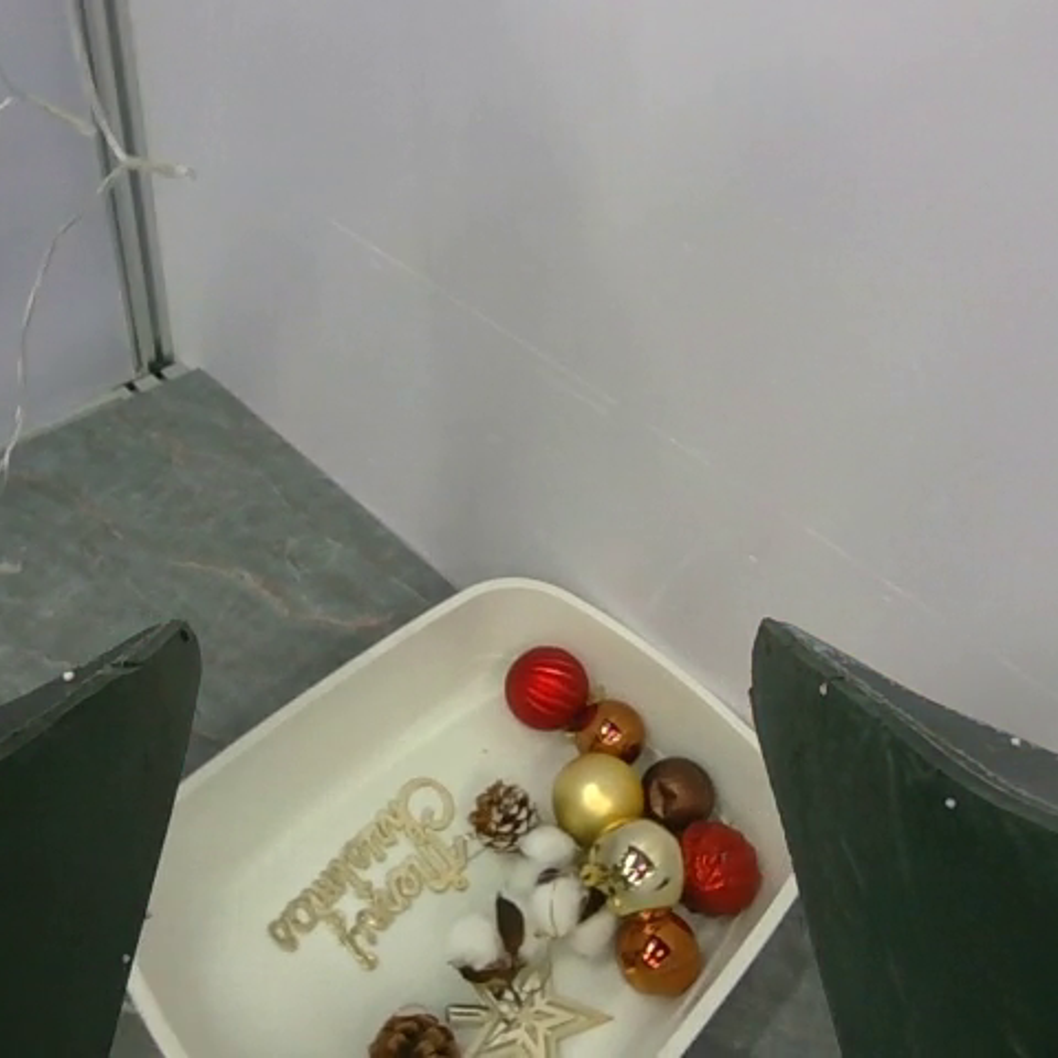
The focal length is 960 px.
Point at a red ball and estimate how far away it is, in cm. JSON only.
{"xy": [545, 682], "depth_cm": 63.3}
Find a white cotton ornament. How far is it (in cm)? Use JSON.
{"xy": [545, 847], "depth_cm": 56.4}
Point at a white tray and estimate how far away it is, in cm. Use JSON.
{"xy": [404, 717], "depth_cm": 64.4}
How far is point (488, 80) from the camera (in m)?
0.51
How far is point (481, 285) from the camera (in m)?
0.58
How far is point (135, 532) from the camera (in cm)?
74.8
